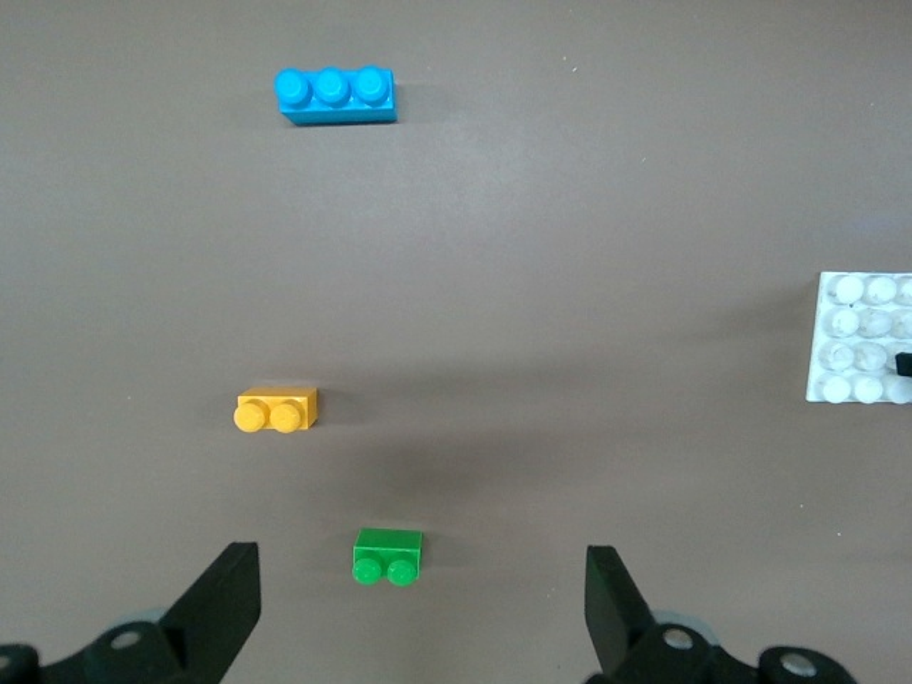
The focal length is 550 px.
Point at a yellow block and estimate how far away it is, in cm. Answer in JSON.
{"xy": [287, 409], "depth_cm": 47.6}
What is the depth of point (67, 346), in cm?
52.0
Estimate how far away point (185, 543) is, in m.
0.56
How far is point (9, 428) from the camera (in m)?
0.53
